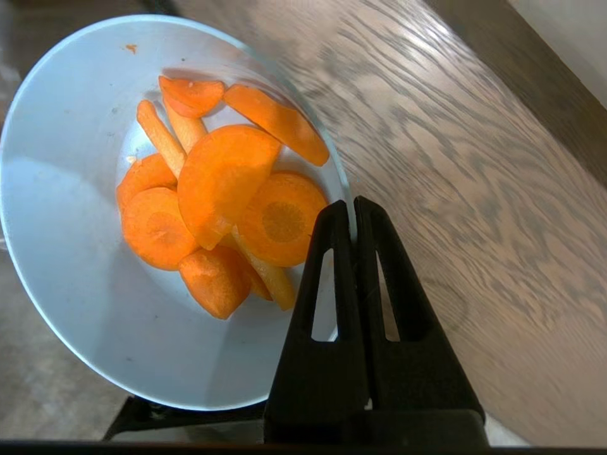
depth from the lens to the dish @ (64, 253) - 159 mm
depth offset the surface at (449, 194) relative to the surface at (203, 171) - 451 mm
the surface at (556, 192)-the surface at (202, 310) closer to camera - the surface at (202, 310)
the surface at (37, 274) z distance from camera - 149 mm
